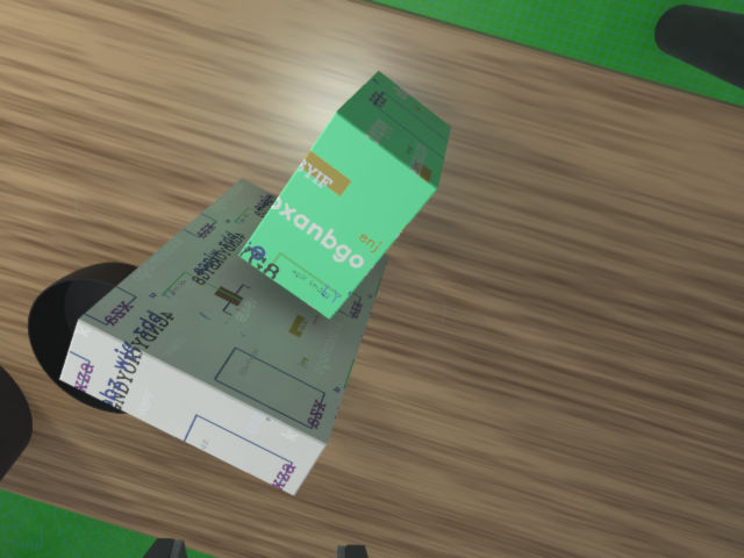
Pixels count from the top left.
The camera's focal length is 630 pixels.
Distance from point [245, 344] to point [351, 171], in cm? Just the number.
10

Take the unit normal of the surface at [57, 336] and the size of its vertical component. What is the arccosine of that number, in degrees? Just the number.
80

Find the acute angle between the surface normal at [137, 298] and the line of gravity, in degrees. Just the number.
90

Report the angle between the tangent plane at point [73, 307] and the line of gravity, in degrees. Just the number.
90

